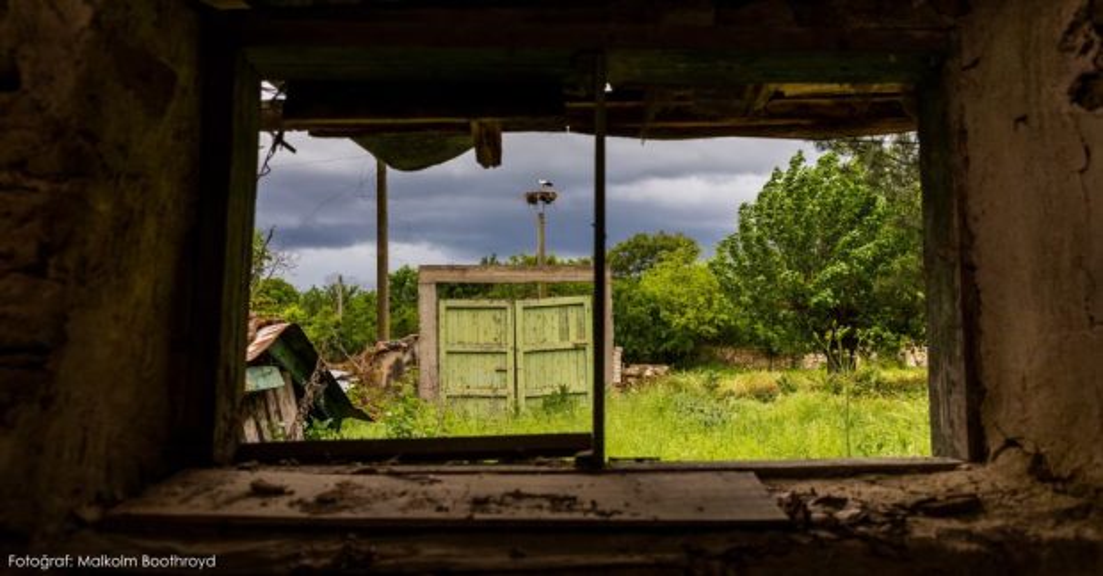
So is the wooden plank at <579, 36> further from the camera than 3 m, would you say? No.
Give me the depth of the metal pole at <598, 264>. Roughly 1.49 m.
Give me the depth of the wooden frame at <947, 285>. Roughly 1.53 m.
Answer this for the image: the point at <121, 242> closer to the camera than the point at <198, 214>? Yes.
